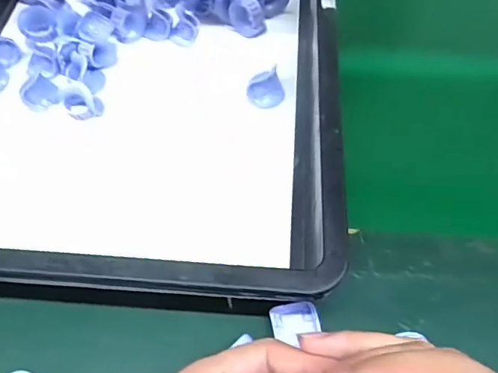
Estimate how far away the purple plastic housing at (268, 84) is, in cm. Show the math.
Opposite edges: (259, 73), (270, 108)
Physical size ~ 3.4 cm
Size in pixels = sqrt((270 - 259)**2 + (108 - 73)**2) = 37 px
Focal length ~ 460 px
Depth = focal length * physical size / size in pixels = 460 * 3.4 / 37 = 42.3 cm
